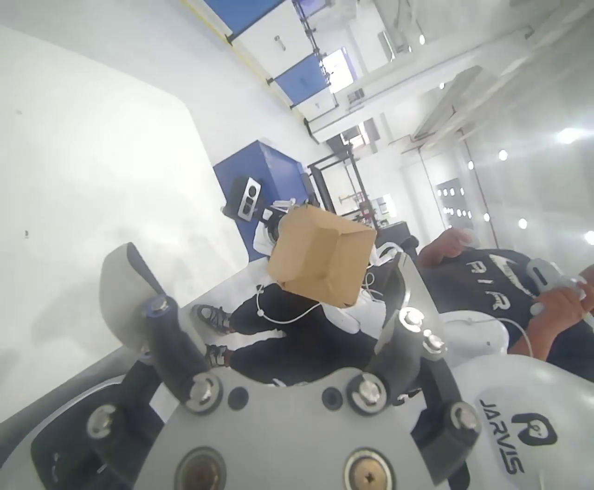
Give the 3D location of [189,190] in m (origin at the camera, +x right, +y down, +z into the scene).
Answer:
(-0.276, -0.152, 0.616)

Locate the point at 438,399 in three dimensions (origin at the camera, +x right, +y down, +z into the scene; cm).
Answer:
(5.0, 5.2, 7.0)

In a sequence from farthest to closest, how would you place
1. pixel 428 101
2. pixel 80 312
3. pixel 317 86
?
pixel 428 101, pixel 317 86, pixel 80 312

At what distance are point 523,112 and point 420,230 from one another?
3541 millimetres

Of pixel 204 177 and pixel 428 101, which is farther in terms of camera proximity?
pixel 428 101

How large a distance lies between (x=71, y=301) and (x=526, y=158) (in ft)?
21.653

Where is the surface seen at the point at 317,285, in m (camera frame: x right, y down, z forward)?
(0.025, 0.034, 0.188)

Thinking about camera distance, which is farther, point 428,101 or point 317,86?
point 428,101

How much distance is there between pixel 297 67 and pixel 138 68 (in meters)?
3.764

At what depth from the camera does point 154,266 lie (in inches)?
17.78

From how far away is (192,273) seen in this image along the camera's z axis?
0.537 meters

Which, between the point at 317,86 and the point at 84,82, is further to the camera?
the point at 317,86

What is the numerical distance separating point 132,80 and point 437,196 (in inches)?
303.86

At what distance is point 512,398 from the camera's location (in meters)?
0.195

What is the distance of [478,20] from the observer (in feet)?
11.856

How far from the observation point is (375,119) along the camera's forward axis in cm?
664.3

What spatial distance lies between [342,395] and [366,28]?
7191 mm

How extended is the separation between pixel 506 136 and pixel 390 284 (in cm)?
683.4

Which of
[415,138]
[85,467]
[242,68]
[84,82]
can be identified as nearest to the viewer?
[84,82]

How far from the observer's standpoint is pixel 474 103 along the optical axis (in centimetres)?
489.3

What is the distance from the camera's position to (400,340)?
7.3 cm

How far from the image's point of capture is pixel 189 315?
4.198 feet

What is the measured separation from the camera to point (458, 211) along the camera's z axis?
20.480 feet
